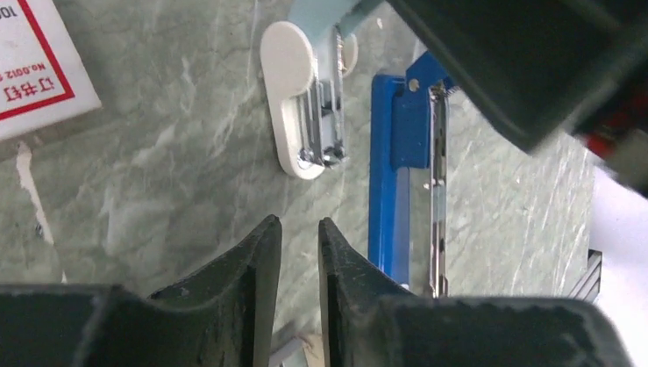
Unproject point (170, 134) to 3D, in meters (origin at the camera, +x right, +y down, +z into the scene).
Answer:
(-0.054, -0.017, 0.131)

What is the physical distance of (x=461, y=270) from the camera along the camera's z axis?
0.963 feet

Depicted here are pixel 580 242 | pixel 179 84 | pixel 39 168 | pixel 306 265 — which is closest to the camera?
pixel 39 168

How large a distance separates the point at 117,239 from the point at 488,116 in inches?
4.61

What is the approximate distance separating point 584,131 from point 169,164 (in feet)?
0.395

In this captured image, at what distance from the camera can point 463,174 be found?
275mm

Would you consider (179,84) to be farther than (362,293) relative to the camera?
Yes

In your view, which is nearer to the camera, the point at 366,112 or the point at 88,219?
the point at 88,219

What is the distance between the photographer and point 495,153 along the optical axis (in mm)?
307

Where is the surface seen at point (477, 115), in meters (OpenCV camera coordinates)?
(0.112, -0.050, 0.278)

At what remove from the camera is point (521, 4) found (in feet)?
0.238

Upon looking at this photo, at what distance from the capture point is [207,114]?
139 mm

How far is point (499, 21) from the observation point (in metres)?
0.077

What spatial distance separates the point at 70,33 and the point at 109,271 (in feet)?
0.246

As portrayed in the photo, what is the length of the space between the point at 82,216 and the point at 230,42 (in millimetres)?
79

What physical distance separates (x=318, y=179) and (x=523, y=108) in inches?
4.56

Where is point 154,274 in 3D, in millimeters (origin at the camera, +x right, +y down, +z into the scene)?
(-61, 33, 134)

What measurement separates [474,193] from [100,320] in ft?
0.959

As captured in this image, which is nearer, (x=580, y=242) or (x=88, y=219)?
(x=88, y=219)

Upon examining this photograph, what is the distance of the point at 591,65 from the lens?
64 mm

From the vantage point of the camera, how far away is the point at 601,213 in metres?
0.586

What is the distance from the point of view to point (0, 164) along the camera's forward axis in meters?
0.101

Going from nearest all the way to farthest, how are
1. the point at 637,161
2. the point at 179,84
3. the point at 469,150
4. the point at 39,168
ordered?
the point at 637,161 < the point at 39,168 < the point at 179,84 < the point at 469,150
